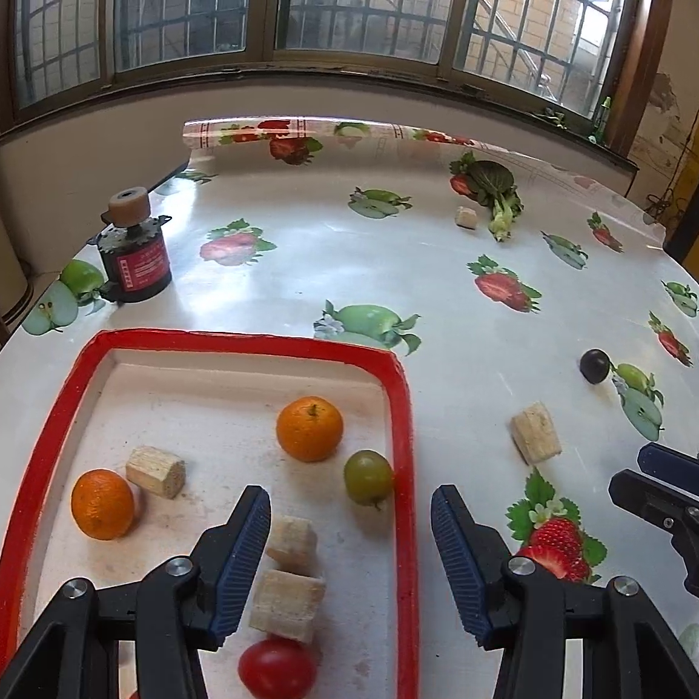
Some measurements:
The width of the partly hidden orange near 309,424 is three centimetres.
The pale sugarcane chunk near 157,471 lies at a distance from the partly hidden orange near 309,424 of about eight centimetres.
